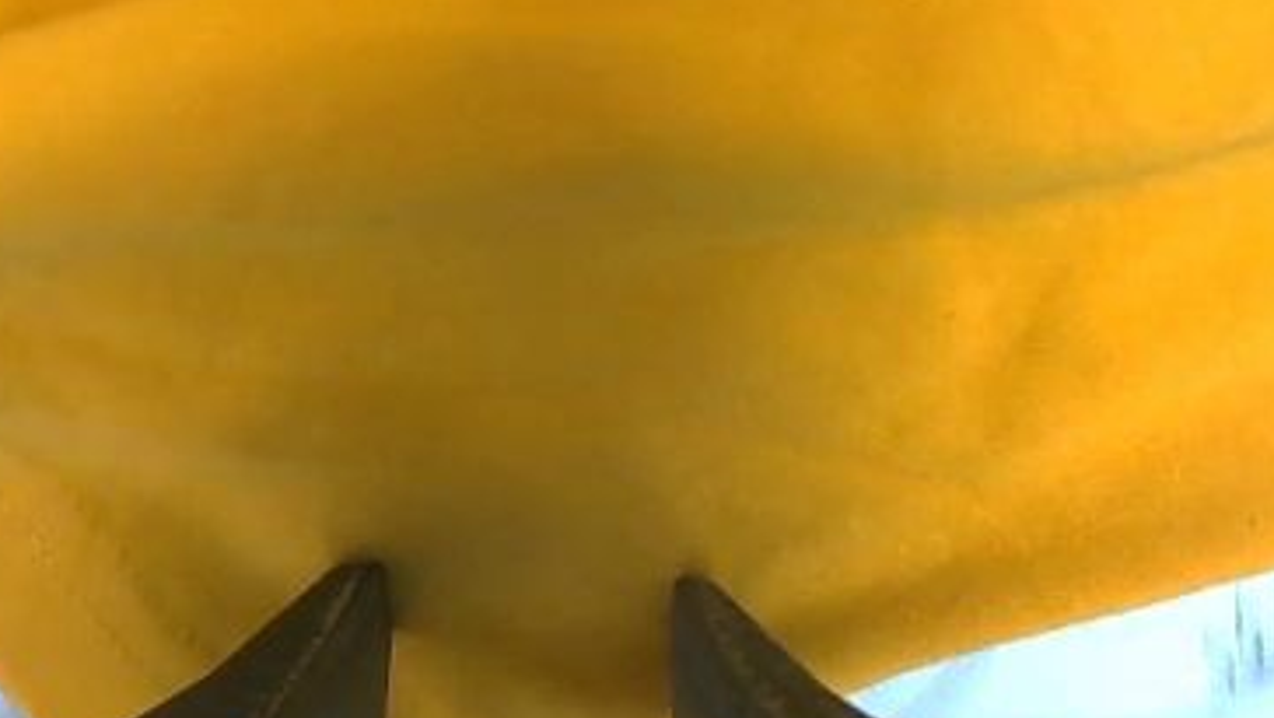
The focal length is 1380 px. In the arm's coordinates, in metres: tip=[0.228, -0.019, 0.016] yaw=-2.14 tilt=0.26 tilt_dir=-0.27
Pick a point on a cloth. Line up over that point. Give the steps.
Cloth: pixel (950, 120)
Where the gripper would land: (526, 580)
Error right in the image ≈ 0.036 m
Error up in the image ≈ 0.055 m
Image right, in the arm's axes = (cos(yaw), sin(yaw)) = (cos(-2.14), sin(-2.14)) = (-0.539, -0.842)
Image up, in the arm's axes = (-sin(yaw), cos(yaw)) = (0.842, -0.539)
Move = error right × image right + error up × image up = 0.036 × (-0.539, -0.842) + 0.055 × (0.842, -0.539) = (0.027, -0.060) m
Goal = tip + move = (0.228, -0.019) + (0.027, -0.060) = (0.255, -0.079) m
Distance to move = √(0.027² + (-0.060)²) = 0.066 m
Lined up before the move (within 0.02 m)? 0.066 ≥ 0.02, so no
